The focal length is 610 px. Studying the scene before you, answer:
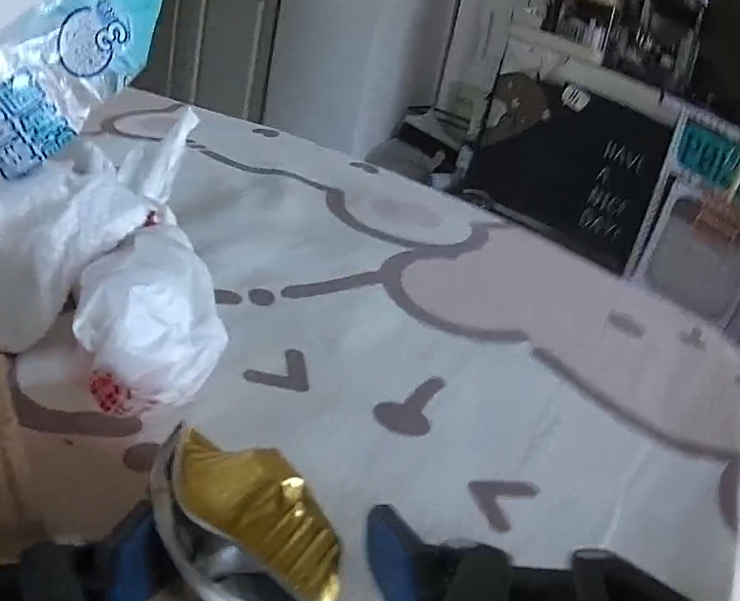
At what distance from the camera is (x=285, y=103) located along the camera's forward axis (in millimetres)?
2229

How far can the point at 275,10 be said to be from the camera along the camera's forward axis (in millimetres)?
2138

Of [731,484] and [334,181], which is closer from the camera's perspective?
[731,484]

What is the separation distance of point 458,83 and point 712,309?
1270 mm

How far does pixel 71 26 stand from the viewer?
227 millimetres

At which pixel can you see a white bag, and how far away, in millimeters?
[126,281], 165 millimeters

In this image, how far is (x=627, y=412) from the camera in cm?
26.3

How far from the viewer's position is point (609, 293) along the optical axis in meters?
0.38

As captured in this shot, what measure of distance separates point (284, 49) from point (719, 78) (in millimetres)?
1573

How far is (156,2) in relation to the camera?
0.27 metres

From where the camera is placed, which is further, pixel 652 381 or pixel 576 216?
pixel 576 216

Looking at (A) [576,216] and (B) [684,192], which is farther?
(A) [576,216]

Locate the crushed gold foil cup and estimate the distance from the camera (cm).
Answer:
(258, 535), 11.5 cm

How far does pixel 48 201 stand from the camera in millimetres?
199

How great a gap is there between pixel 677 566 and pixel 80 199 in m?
0.25

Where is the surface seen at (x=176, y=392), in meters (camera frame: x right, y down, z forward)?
(-0.057, 0.027, 0.173)

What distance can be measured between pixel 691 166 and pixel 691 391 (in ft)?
5.05

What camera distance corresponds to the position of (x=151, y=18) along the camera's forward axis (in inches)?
10.61

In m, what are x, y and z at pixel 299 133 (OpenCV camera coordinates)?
(-0.252, -0.633, 2.247)
